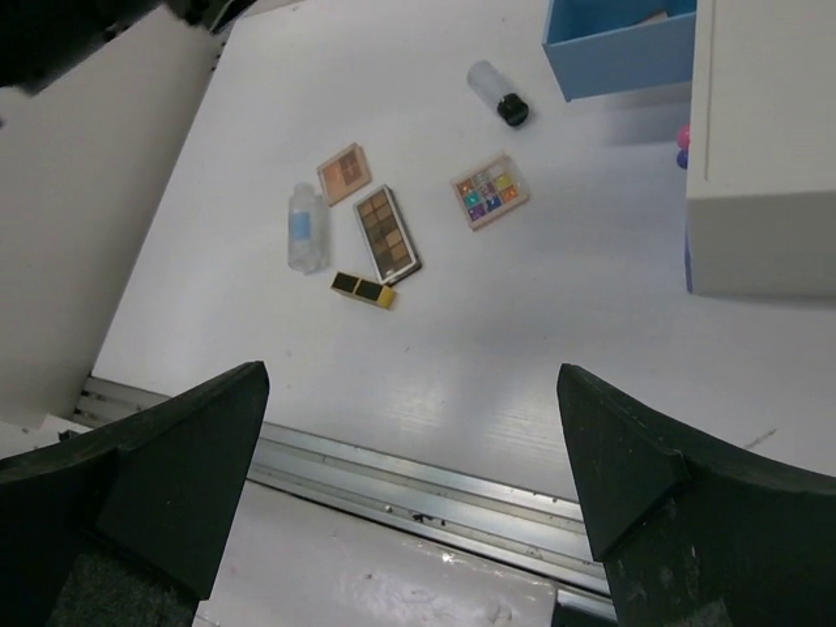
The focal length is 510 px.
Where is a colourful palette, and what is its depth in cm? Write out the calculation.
Pixel: (491, 190)
Opposite edges: (462, 206), (519, 175)
Apparent span = √((519 − 462)² + (206 − 175)²) = 65 px
Real span ≈ 7.1 cm
Depth = focal length × real span ÷ apparent span = 510 × 7.1 ÷ 65 = 55.7 cm
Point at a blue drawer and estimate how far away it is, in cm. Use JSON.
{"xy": [598, 48], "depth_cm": 40.4}
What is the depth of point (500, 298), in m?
0.520
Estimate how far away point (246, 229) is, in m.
0.740
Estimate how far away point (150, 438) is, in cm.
8.9
